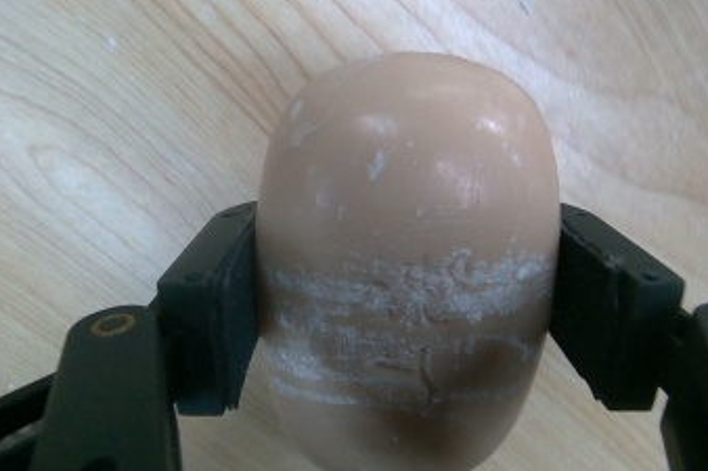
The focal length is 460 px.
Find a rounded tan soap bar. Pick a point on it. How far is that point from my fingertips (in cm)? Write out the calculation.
Where the fingertips would meet: pixel (410, 246), depth ≈ 11.2 cm
Rounded tan soap bar: pixel (407, 235), depth ≈ 6.7 cm
Forward = object depth - fingertip depth = 6.7 - 11.2 = -4.5 cm
Right of the fingertips ≈ -0.4 cm
Down from the fingertips ≈ -0.4 cm
Total distance = √(forward² + right² + down²) = √((-4.5)² + (-0.4)² + (-0.4)²) = 4.5 cm
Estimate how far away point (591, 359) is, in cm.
7.5
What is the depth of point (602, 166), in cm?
12.1
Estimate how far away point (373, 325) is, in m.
0.071
